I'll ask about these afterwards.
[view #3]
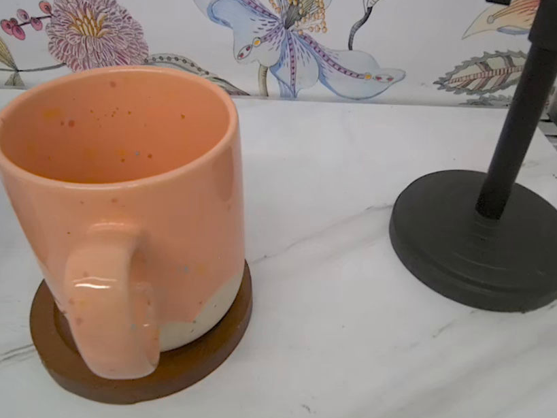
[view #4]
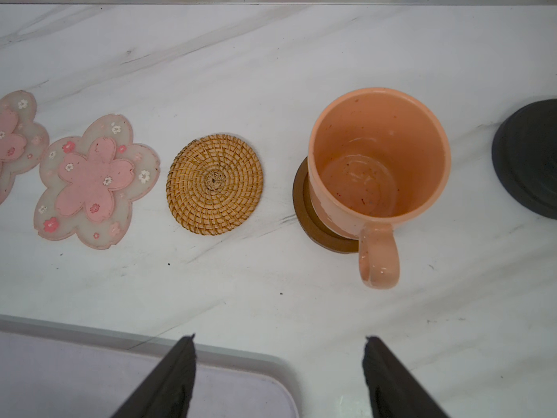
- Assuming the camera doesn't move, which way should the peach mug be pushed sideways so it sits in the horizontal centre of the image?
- left
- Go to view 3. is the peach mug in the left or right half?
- left
